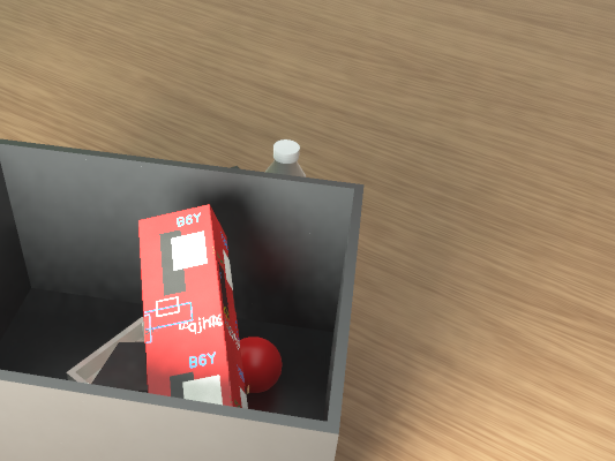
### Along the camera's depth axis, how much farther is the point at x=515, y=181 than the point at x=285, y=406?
Approximately 0.360 m

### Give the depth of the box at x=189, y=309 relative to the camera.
Approximately 0.623 m

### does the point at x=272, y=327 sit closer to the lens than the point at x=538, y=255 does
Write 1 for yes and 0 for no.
1

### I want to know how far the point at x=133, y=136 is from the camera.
Approximately 1.169 m

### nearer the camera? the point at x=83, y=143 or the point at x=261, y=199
The point at x=261, y=199

